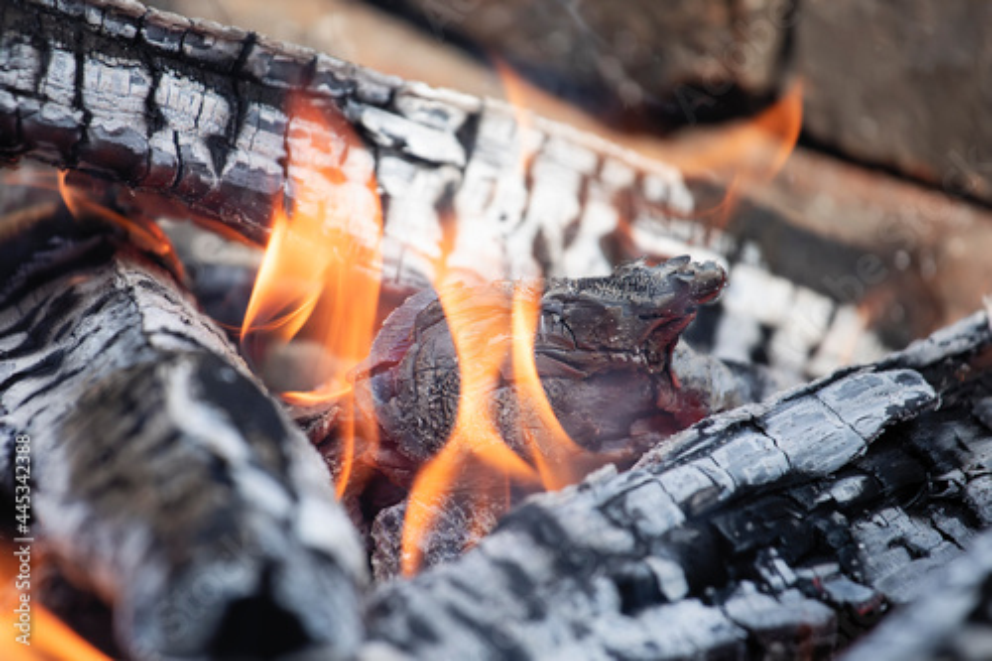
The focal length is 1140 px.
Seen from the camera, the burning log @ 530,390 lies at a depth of 0.338 meters.
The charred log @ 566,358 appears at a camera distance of 0.337 meters.
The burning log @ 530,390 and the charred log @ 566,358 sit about 0.014 meters from each other.
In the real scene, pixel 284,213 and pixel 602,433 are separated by 0.130 meters, point to point.
